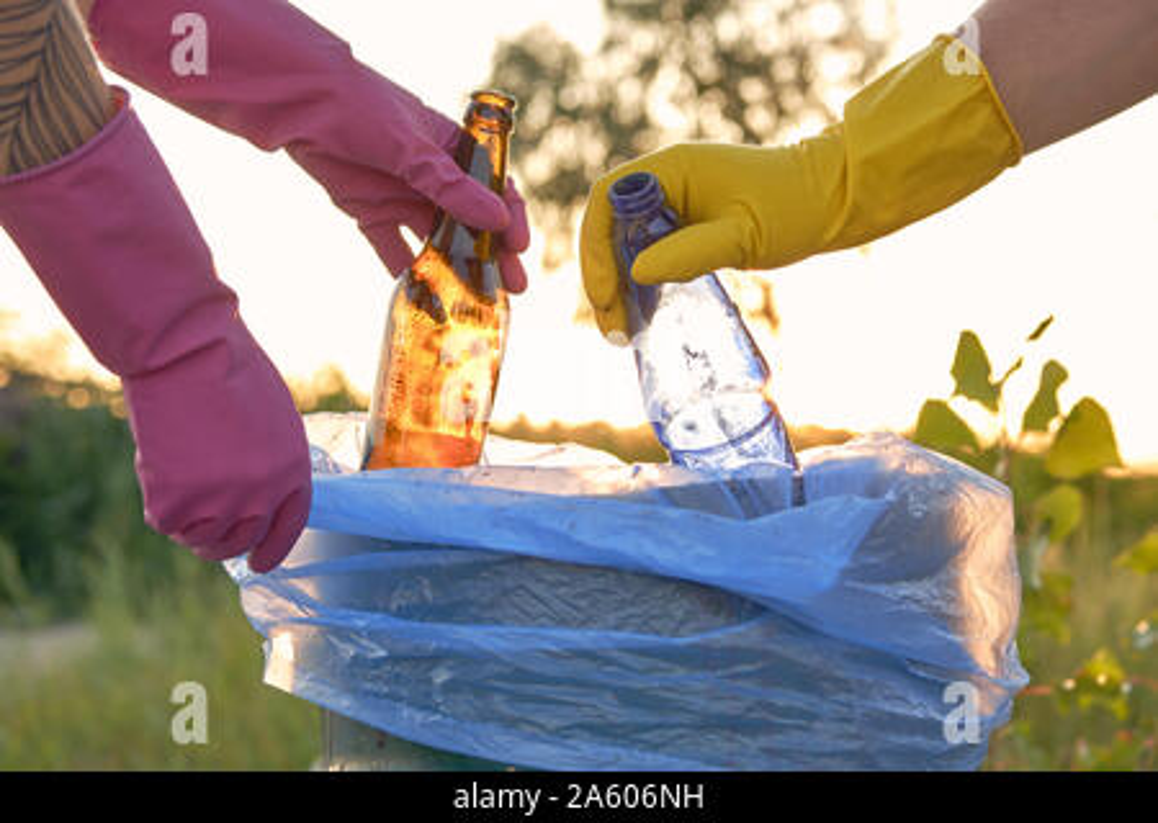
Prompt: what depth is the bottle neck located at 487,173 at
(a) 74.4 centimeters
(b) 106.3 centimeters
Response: b

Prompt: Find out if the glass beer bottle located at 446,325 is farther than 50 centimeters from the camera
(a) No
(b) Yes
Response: b

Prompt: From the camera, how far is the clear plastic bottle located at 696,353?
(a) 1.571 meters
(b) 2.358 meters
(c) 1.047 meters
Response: c

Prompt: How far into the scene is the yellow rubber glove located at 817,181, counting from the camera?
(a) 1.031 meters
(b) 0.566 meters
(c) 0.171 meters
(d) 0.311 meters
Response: a

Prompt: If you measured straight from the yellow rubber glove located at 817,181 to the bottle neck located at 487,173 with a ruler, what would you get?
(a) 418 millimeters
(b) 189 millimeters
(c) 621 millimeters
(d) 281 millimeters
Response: b

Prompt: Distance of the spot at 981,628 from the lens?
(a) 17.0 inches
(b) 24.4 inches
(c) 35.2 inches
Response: c

